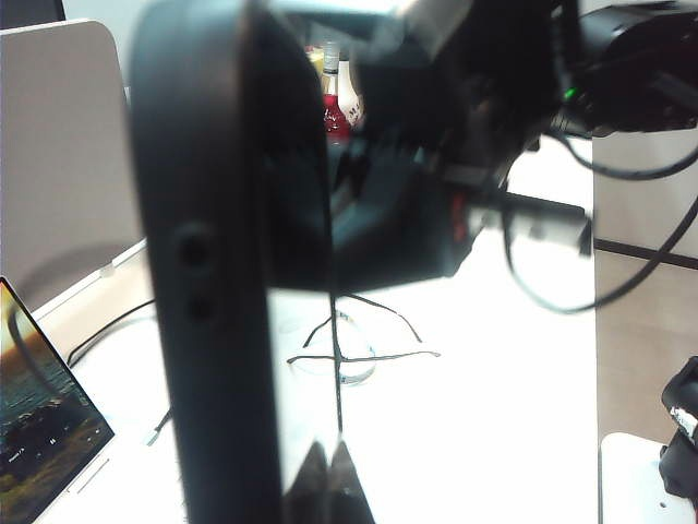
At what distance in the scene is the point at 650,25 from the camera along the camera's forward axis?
0.256 m

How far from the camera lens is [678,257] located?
2.214 m

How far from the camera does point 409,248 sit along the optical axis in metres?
0.203

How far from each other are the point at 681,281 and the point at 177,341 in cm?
250.6

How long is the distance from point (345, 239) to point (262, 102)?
126 mm

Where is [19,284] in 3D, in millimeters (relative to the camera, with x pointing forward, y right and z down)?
(613, -418, 26)

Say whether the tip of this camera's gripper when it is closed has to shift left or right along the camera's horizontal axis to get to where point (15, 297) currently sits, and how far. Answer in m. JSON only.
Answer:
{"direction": "left", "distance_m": 0.296}

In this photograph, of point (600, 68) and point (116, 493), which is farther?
point (116, 493)

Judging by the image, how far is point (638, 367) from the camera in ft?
5.505

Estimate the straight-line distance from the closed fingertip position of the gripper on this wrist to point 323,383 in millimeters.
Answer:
503

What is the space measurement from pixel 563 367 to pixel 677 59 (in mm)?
460

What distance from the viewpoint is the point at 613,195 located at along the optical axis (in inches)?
84.08

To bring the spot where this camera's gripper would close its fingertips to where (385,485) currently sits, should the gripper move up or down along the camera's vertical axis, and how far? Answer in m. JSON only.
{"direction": "down", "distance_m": 0.182}

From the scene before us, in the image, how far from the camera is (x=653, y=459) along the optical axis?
0.529 metres

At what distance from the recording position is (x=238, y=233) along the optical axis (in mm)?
66

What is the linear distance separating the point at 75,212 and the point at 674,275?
2313 millimetres

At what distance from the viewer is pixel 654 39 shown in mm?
257

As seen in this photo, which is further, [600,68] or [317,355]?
[317,355]

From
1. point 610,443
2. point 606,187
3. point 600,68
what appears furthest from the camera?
point 606,187

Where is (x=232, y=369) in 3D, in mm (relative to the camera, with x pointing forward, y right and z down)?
(70, -18, 15)

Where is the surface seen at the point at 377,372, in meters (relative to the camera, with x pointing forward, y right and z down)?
(0.615, 0.024, 0.136)

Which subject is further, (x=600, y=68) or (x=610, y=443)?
(x=610, y=443)

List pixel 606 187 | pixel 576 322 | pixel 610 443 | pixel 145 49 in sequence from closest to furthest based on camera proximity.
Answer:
pixel 145 49
pixel 610 443
pixel 576 322
pixel 606 187

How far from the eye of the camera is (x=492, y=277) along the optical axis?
0.805 meters

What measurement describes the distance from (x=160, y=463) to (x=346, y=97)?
2.427 ft

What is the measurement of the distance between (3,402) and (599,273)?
2.184 meters

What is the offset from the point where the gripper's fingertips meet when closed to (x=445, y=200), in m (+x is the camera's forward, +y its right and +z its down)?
(0.105, 0.045, -0.063)
